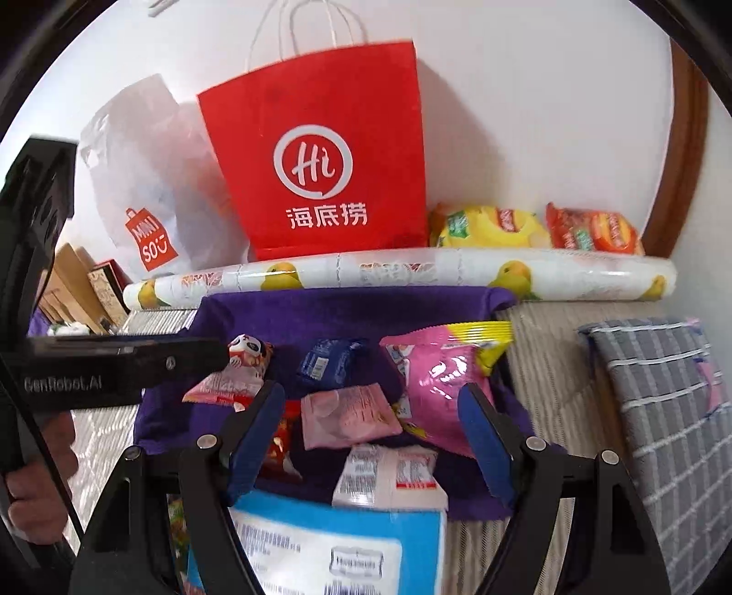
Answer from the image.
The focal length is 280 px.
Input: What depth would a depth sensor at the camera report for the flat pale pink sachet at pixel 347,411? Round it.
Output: 20 centimetres
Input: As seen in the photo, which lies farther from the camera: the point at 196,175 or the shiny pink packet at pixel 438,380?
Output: the point at 196,175
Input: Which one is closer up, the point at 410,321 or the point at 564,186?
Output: the point at 410,321
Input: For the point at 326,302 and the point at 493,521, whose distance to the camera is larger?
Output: the point at 326,302
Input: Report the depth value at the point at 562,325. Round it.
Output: 27 centimetres
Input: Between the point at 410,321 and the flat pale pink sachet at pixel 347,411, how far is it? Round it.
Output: 12 centimetres
